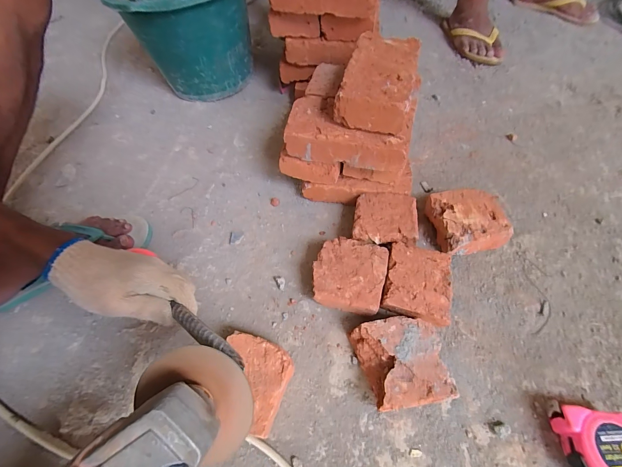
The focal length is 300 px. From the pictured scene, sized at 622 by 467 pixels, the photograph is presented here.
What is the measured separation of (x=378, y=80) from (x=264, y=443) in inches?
19.66

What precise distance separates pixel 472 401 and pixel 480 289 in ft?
0.53

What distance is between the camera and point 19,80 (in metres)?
0.33

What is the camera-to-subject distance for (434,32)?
846mm

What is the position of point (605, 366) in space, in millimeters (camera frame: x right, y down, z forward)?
(394, 177, 405)

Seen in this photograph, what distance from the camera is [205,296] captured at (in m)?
0.48

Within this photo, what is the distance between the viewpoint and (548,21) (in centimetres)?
81.5

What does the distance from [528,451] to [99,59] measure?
4.065 feet

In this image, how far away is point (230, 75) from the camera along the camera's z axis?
2.265 ft

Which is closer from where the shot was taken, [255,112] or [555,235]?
[555,235]

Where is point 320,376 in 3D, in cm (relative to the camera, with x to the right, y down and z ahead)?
(1.3, 19.8, 41.9)

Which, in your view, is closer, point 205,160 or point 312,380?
point 312,380

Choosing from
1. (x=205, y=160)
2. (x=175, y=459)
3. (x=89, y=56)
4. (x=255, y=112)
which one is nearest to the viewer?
(x=175, y=459)

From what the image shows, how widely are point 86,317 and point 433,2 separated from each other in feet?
3.75

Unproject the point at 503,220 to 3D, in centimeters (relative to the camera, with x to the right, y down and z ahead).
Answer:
(29.7, -2.0, 46.7)

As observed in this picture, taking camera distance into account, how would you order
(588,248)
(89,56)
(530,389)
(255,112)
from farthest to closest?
(89,56)
(255,112)
(588,248)
(530,389)

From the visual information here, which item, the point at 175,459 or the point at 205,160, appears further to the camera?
the point at 205,160

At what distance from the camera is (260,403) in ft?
1.18

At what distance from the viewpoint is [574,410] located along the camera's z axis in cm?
35.0

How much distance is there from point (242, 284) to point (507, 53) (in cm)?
83.6

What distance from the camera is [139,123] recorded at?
0.70m

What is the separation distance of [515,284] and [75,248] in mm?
596

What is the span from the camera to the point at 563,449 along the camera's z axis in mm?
348
